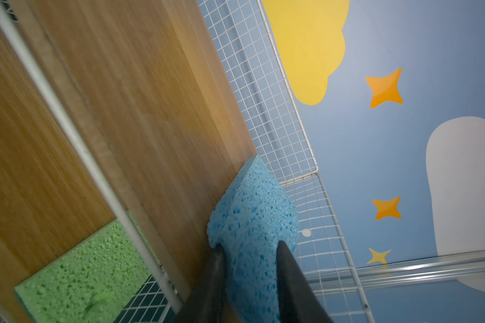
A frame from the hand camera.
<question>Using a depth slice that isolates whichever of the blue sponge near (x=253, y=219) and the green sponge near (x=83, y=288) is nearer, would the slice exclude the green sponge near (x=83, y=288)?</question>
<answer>yes</answer>
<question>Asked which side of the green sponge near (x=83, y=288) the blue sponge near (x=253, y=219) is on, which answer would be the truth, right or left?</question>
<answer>right</answer>
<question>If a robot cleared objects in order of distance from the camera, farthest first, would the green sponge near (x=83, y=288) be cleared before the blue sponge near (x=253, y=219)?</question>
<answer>yes</answer>
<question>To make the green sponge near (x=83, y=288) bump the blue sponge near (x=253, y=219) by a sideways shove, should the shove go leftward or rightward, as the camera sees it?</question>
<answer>rightward</answer>
